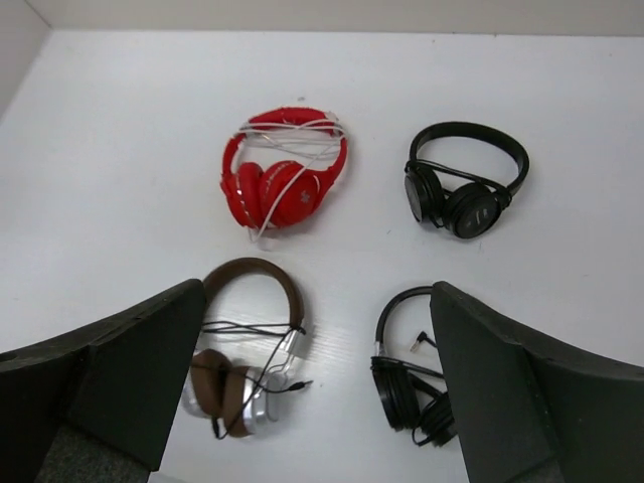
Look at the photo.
Which object has the greater depth, the spot at (x=549, y=339) or the headphones near (x=212, y=377)?
=> The headphones near (x=212, y=377).
At what distance from the camera does the spot at (x=422, y=385) appear?
=> About 0.415 metres.
Is it the spot at (x=196, y=61) or the spot at (x=297, y=223) that's farther from the camera?
=> The spot at (x=196, y=61).
Verify: the spot at (x=610, y=196) has smaller depth from the camera than the spot at (x=37, y=94).
=> Yes.
How far does the camera sit from the spot at (x=565, y=115)?
=> About 0.543 metres.
Between the headphones near (x=212, y=377) and the spot at (x=196, y=61), how far is it?
=> About 0.552 metres.
How far apart are the spot at (x=565, y=115) and the spot at (x=297, y=223) in real space, point to point?
=> About 0.401 metres.
